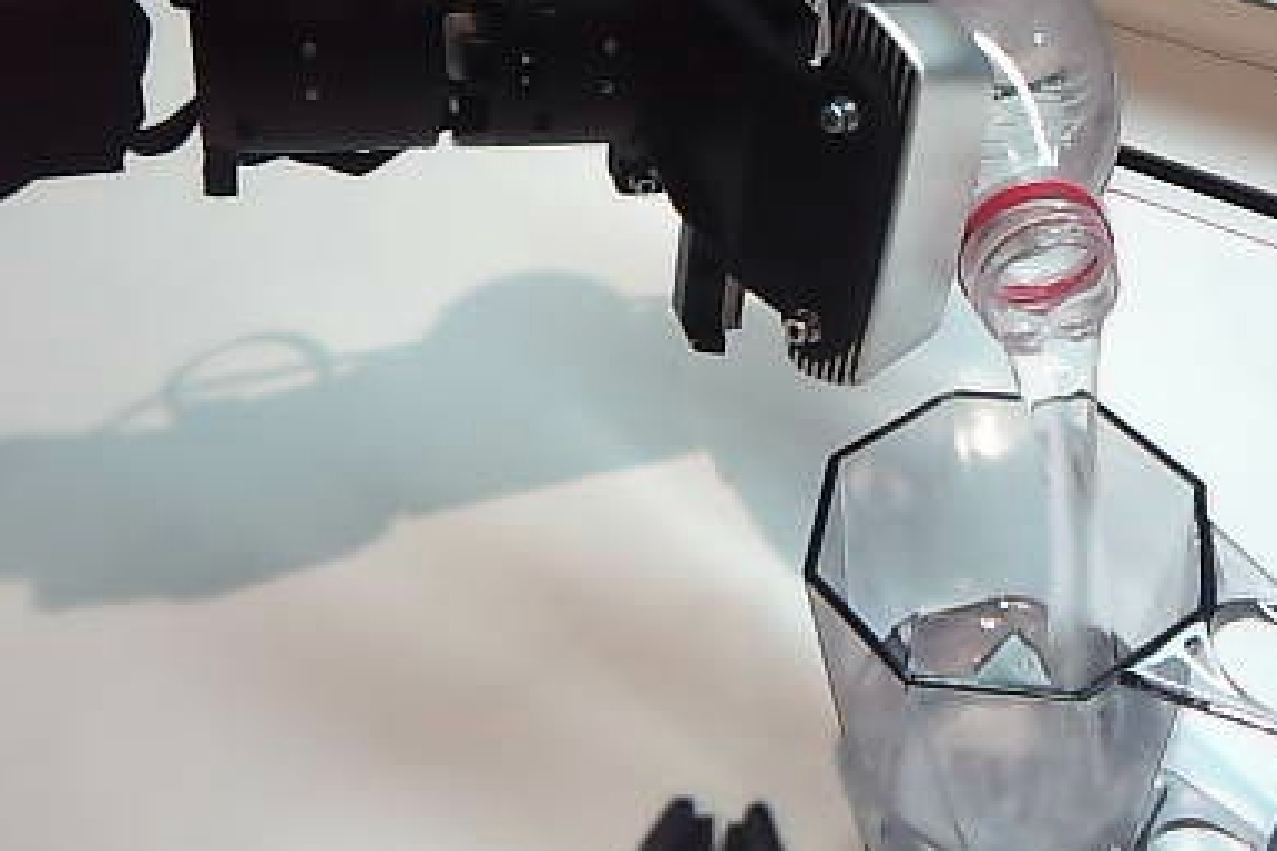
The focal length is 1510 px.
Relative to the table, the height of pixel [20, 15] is 8 inches.
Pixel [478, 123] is 6 inches above the table.
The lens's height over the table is 13 inches.
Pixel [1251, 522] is 0 inches above the table.
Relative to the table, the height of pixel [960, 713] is 4 inches.
